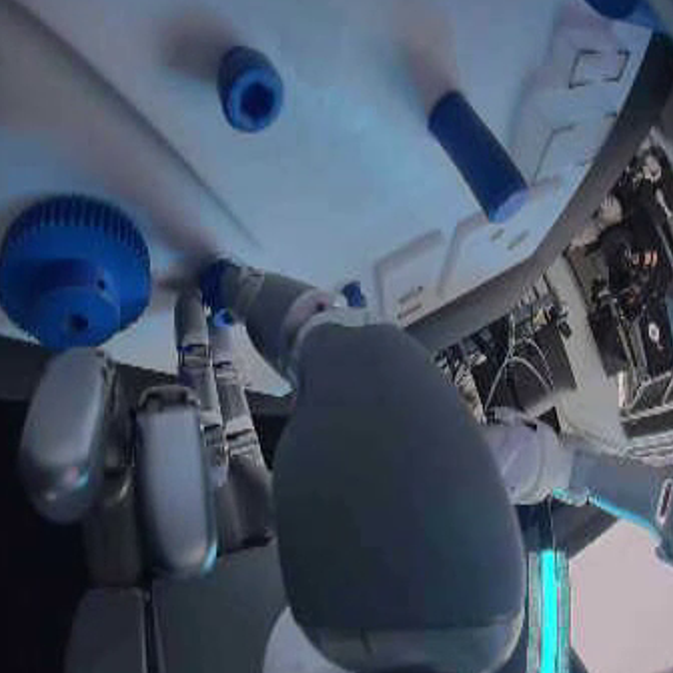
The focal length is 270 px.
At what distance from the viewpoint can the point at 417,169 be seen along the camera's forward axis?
0.12 meters

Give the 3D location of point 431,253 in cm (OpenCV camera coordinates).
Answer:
(7.1, -5.0, 19.5)

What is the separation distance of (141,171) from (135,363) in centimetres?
11.9

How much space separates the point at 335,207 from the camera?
0.12m

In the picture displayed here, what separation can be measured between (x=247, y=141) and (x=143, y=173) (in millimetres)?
36

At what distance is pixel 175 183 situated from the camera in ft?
0.26

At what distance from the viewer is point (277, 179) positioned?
0.307 ft

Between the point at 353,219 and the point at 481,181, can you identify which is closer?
the point at 481,181

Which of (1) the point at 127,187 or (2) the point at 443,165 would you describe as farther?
(2) the point at 443,165

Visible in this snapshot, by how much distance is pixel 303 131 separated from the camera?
0.266 feet

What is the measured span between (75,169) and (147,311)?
0.08 meters

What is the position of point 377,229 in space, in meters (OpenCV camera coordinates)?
(0.025, -0.050, 0.157)

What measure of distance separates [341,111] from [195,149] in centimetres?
4.7

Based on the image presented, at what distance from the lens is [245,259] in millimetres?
130

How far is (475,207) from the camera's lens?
178 millimetres

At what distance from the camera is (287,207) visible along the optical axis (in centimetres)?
10.8

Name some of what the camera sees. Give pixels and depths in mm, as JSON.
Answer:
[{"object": "blue gear", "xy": [73, 271], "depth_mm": 61}]

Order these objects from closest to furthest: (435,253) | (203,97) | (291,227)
(203,97) → (291,227) → (435,253)
